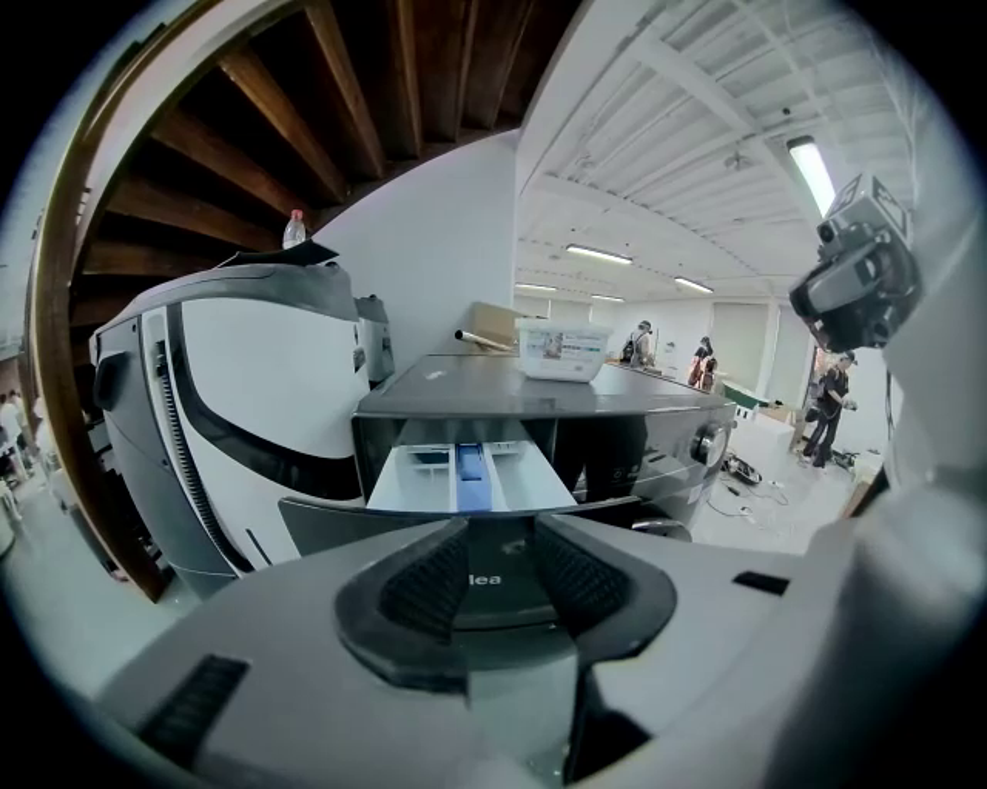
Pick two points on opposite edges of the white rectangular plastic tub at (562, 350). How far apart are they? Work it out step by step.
True size ≈ 14.3 cm
Opposite edges: (521, 348), (605, 355)
Size in the image = √((605 − 521)² + (355 − 348)²) = 84 px
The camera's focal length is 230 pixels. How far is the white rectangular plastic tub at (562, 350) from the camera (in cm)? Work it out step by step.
Depth = focal length × true size / size in the image = 230 × 14.3 / 84 = 39.2 cm
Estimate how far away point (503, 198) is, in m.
1.37
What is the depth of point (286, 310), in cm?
29.0
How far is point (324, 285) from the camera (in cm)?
37.2
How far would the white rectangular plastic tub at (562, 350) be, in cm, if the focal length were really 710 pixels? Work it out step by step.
Depth = focal length × true size / size in the image = 710 × 14.3 / 84 = 120.9 cm
